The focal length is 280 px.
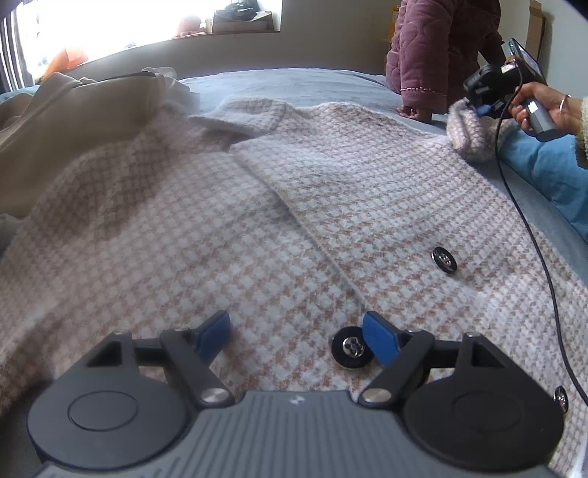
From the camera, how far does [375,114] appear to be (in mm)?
389

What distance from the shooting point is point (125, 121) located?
25.4 centimetres

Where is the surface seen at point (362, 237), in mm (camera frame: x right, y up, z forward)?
(50, 10, 213)

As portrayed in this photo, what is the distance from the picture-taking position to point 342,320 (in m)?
0.172

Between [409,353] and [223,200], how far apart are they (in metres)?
0.202

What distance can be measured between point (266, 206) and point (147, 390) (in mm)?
193

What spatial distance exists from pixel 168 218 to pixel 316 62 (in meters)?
1.484

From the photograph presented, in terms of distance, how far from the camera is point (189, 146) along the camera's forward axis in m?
0.292

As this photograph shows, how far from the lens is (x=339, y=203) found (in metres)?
0.238

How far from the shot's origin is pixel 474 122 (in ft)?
1.160

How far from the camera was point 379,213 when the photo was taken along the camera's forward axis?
237mm

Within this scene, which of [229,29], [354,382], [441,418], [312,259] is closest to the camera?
[441,418]

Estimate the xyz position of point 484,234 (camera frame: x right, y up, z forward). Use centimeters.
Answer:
(20.0, 1.8, 24.4)

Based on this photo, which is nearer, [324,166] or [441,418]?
[441,418]

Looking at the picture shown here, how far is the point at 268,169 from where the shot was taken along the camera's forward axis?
10.31 inches

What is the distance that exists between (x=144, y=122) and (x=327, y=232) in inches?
10.33

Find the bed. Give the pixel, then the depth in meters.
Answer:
(294, 83), 0.582 meters

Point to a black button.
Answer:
(349, 351)

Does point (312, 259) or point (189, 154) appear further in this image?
point (189, 154)
